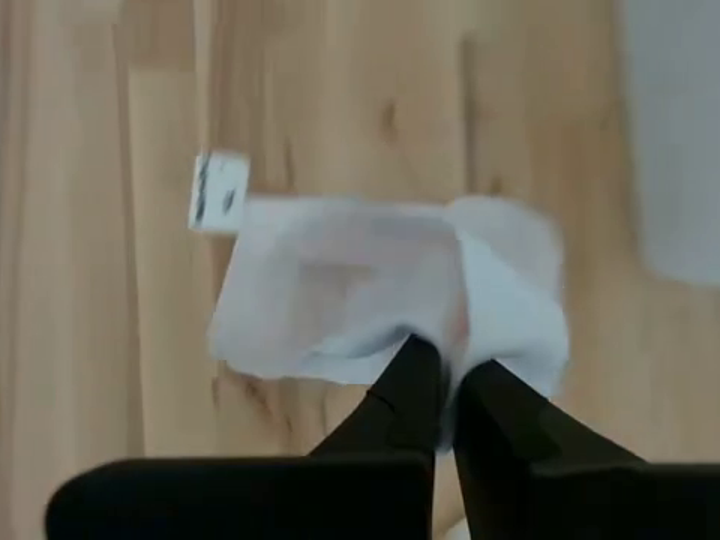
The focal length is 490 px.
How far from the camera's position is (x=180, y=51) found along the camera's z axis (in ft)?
1.051

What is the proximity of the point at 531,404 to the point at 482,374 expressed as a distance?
0.013 meters

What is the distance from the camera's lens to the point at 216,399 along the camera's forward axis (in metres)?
0.320

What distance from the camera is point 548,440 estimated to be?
60 millimetres

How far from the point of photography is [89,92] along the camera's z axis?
32.0 cm

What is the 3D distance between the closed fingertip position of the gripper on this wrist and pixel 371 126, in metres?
0.241

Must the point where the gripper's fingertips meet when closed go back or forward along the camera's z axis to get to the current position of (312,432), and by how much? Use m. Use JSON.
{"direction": "forward", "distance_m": 0.212}

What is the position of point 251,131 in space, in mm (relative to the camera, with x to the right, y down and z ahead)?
(-70, -90, 320)

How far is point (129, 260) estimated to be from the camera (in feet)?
1.051

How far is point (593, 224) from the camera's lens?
31.9cm

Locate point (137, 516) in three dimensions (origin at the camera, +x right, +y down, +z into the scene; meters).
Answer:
(-0.016, 0.018, 0.036)

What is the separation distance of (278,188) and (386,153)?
0.074m

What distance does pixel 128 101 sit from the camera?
0.320 meters

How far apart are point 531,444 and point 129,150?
0.325 meters

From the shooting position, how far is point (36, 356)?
0.320m

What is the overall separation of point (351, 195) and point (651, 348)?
0.231 m

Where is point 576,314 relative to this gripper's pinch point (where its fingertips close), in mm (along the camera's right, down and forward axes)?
(129, 11, 211)

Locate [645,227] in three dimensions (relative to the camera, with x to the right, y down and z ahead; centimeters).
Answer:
(19.6, -2.9, 31.8)

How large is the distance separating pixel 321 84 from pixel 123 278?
0.586 feet

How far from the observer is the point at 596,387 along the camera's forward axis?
31.9 cm

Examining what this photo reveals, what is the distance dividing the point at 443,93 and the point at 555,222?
11.5 centimetres

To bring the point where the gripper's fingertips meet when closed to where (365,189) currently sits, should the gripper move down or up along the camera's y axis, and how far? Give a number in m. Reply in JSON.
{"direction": "up", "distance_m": 0.072}
